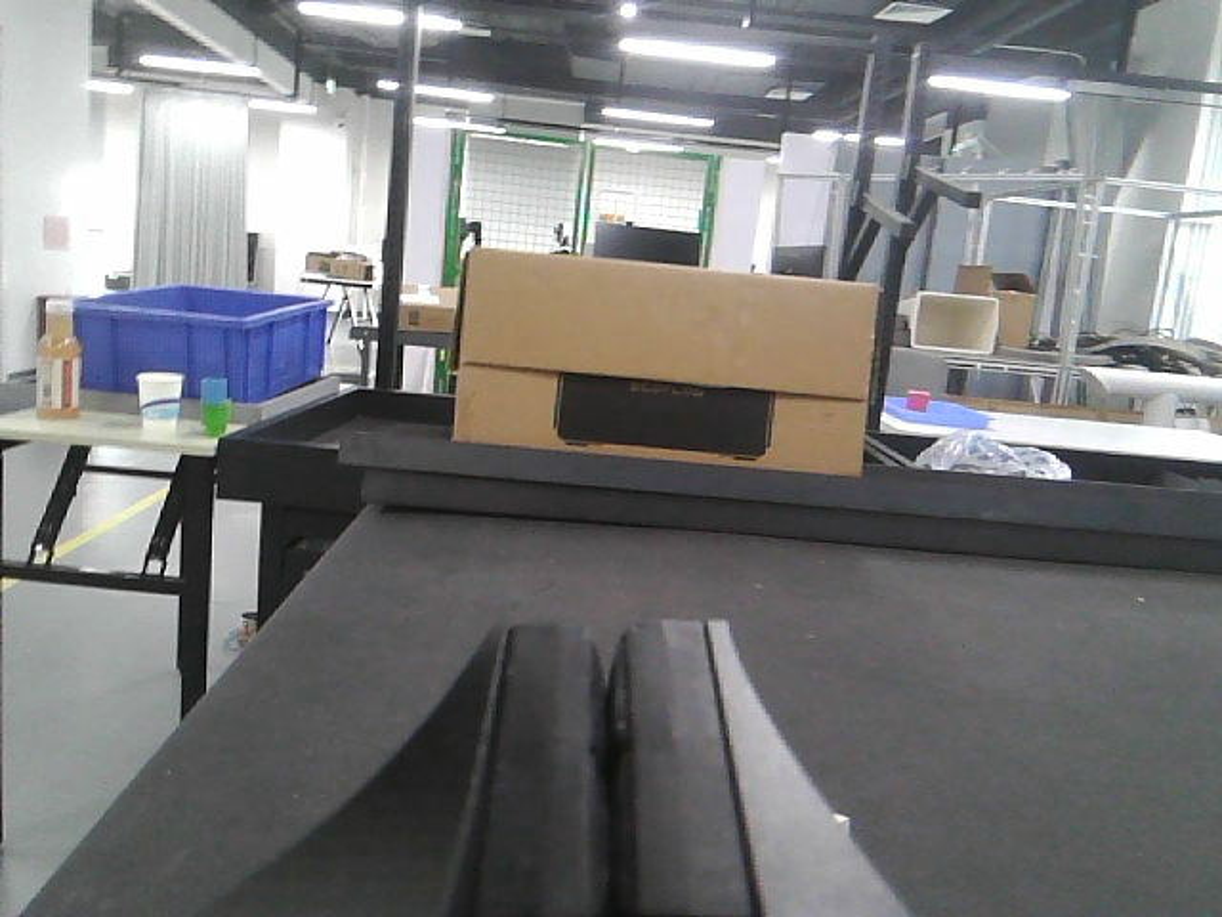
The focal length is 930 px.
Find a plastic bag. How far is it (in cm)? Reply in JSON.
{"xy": [969, 449], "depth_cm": 189.7}
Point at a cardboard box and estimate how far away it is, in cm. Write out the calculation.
Pixel: (592, 354)
Edge pixels: (460, 343), (867, 380)
Apparent span = √((867 - 460)² + (380 - 343)²) = 409 px
Physical span ≈ 45.9 cm
Distance = focal length × physical span / apparent span = 930 × 45.9 / 409 = 104.4 cm
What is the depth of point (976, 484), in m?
1.050
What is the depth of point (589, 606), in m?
0.789
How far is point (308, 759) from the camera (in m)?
0.526
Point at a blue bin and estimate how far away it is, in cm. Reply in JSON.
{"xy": [252, 339], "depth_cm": 162.9}
